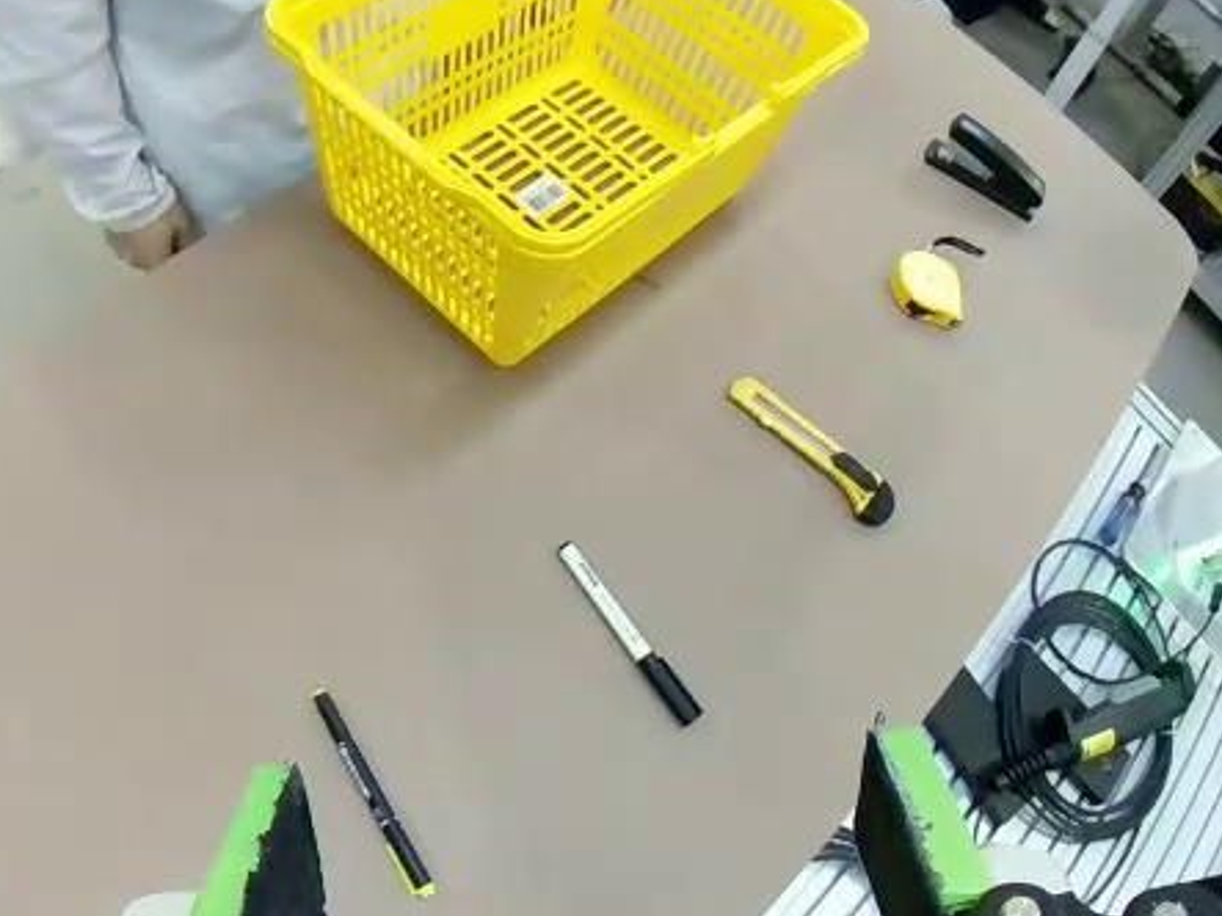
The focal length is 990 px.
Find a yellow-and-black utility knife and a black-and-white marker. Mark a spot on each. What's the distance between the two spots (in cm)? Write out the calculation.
Yellow-and-black utility knife: at (812, 448), depth ≈ 69.5 cm
Black-and-white marker: at (633, 635), depth ≈ 61.4 cm
Offset in the image plane ≈ 18.4 cm
Depth offset = 69.5 − 61.4 = 8.1 cm
Total distance = √(offset in the image plane² + depth offset²) = √(18.4² + 8.1²) = 20.1 cm
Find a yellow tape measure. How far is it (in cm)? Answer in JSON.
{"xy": [930, 285], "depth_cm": 76.4}
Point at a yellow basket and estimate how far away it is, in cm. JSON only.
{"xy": [558, 92], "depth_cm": 80.7}
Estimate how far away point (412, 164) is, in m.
0.519
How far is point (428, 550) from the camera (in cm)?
62.4
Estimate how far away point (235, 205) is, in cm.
87.6
